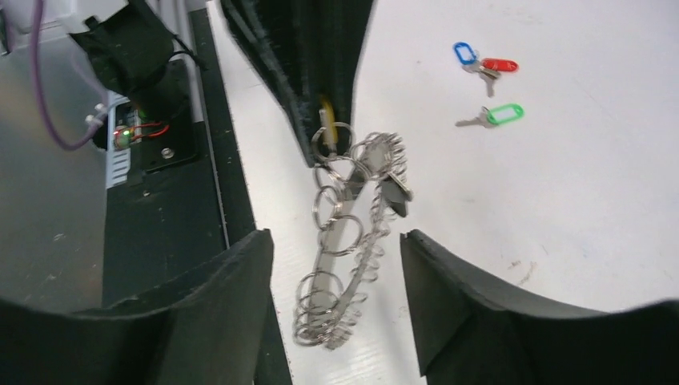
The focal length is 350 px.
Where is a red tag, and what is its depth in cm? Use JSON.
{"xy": [505, 66], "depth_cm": 46.7}
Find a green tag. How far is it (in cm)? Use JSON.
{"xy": [505, 114], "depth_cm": 42.6}
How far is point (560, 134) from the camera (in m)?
0.408
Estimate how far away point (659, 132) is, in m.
0.400
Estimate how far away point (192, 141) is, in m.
0.433
